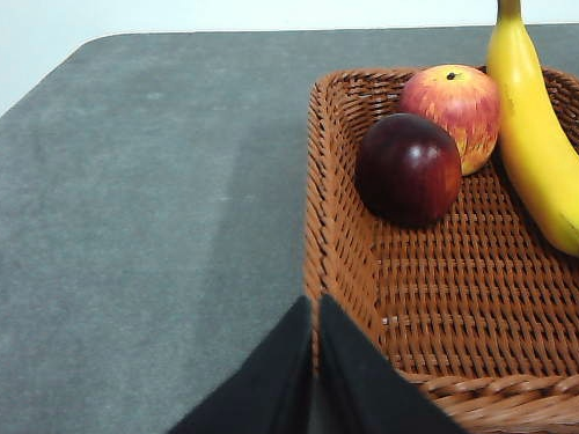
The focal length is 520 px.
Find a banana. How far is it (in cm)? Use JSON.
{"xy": [545, 137], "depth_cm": 33.0}
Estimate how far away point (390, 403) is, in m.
0.078
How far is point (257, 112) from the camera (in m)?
0.485
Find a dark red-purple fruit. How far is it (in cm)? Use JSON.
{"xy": [408, 170], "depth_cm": 29.4}
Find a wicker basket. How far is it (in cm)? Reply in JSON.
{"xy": [342, 195], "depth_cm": 28.6}
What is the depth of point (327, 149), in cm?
29.8
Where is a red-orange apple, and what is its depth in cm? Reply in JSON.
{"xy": [454, 112], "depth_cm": 33.0}
